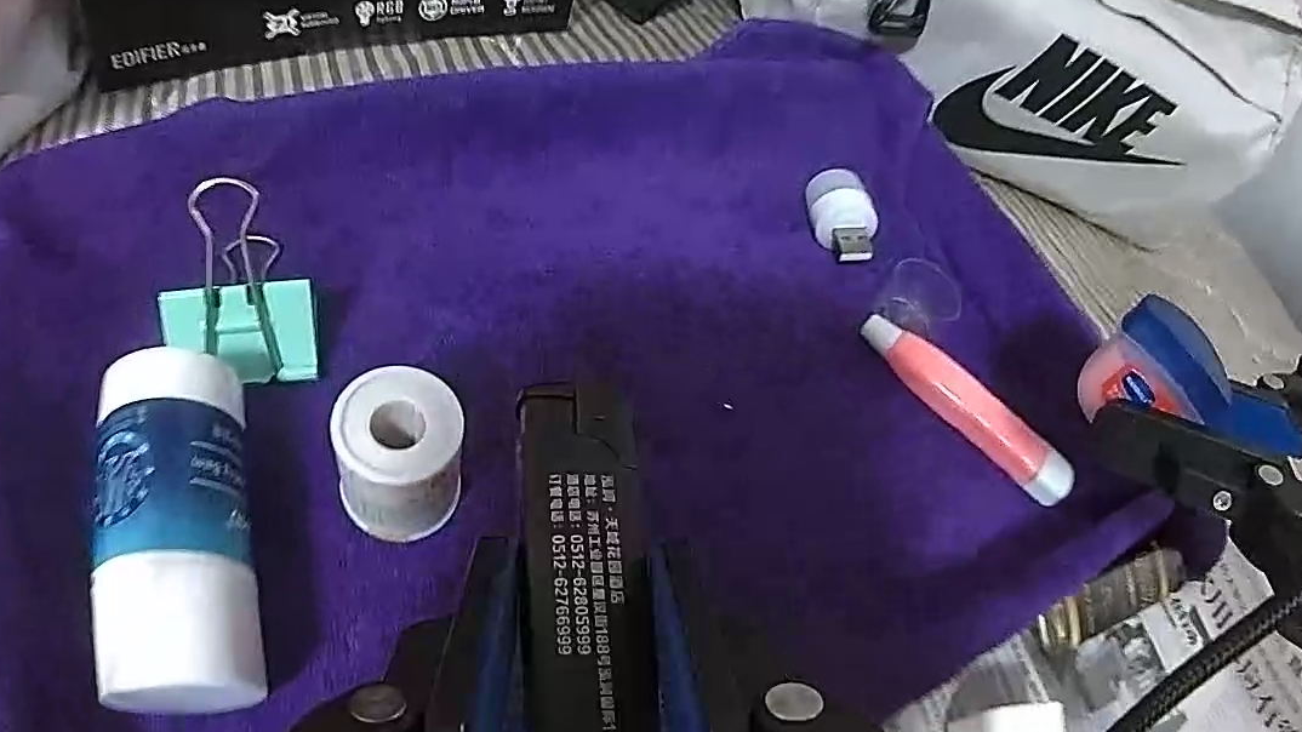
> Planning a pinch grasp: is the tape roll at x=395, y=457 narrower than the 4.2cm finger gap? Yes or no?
Yes.
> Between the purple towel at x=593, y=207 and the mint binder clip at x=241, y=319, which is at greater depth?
purple towel
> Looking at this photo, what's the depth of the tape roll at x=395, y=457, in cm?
15.0
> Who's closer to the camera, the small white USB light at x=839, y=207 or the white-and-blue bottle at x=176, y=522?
white-and-blue bottle
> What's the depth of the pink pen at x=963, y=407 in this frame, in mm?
214
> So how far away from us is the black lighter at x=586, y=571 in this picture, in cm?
11.7
